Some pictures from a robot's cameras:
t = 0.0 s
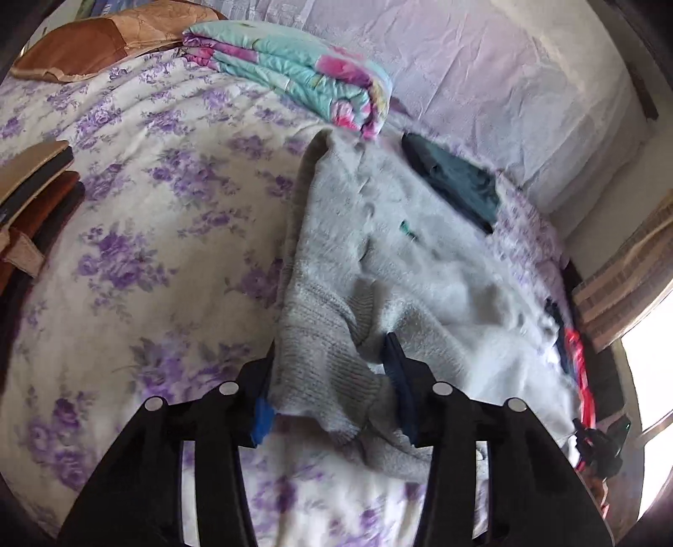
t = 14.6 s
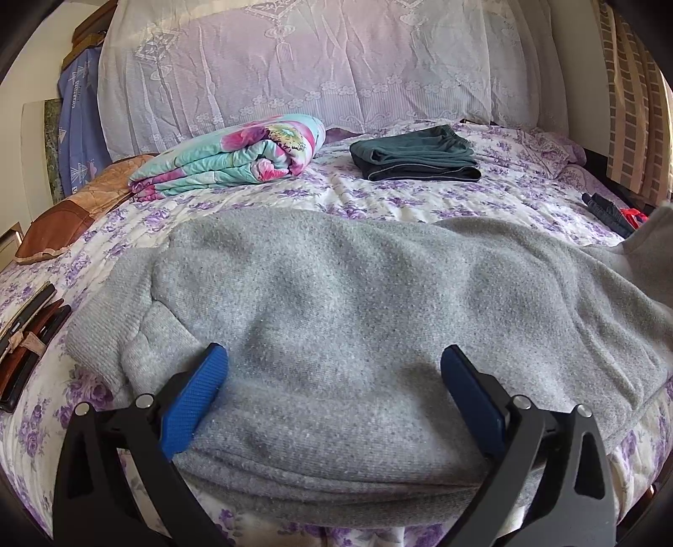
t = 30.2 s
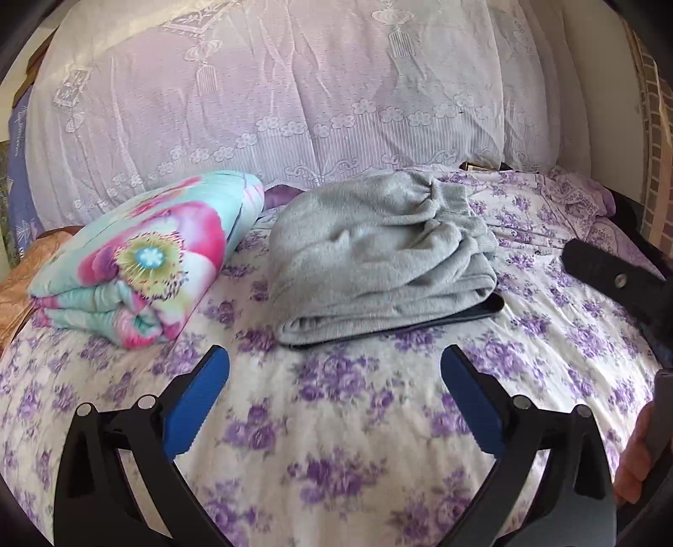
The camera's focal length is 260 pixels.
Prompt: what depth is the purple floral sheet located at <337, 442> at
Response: 16.6 cm

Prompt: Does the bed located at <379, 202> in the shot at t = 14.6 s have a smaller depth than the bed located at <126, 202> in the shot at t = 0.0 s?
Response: No

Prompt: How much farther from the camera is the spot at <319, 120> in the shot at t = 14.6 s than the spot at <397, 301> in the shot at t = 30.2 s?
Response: 49.2 cm

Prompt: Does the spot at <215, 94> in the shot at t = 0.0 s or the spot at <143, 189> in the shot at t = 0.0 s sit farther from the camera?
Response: The spot at <215, 94> in the shot at t = 0.0 s

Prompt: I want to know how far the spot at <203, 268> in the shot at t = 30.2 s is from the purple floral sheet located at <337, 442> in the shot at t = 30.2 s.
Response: 25.2 cm

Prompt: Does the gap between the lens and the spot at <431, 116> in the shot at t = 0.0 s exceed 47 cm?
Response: Yes

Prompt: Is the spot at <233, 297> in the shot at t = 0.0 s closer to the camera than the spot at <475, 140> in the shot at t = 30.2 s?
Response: Yes

